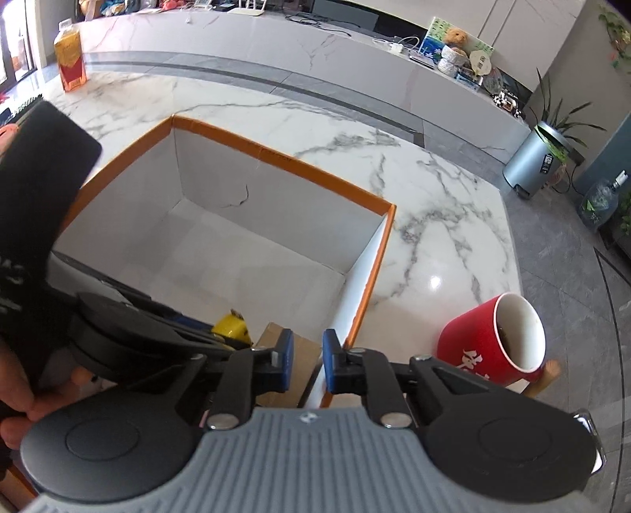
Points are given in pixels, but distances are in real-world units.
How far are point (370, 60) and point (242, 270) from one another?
1.512 m

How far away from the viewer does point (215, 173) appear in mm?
258

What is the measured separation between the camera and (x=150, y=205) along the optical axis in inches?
10.36

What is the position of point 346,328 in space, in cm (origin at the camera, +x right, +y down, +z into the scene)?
(2.1, 3.6, 16.8)

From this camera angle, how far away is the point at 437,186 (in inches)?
17.45

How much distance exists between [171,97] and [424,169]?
47.2 cm

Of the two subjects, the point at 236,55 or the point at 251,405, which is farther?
the point at 236,55

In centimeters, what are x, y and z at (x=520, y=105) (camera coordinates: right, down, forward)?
(128.2, -97.7, 126.7)

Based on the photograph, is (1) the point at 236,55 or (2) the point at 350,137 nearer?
(2) the point at 350,137

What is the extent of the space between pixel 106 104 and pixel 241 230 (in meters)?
0.423

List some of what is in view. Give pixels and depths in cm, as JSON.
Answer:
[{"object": "desk", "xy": [434, 205], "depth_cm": 41.3}]

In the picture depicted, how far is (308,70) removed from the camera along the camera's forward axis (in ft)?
4.600

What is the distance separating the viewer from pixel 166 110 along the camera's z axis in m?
0.407

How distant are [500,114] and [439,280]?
5.079 feet

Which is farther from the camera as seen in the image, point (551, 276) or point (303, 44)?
point (303, 44)

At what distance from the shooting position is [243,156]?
0.232 meters

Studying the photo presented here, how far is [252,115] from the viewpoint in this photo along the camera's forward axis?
1.430ft

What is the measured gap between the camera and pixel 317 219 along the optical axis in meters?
0.258
